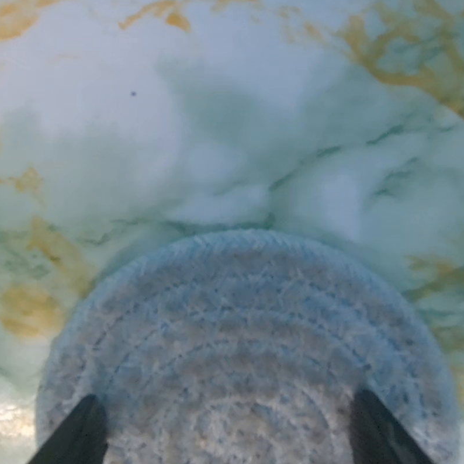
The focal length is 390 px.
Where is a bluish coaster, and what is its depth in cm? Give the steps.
Position in the image: (223, 343)
Endpoints: (39, 391), (454, 389)
Size in the image = √((454 − 39)² + (391 − 389)²) = 415 px
Real size ≈ 10.4 cm
Distance from the camera = focal length × real size / size in the image = 390 × 10.4 / 415 = 9.8 cm
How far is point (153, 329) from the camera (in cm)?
9.3
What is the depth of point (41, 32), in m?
0.085
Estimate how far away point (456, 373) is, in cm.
9.9
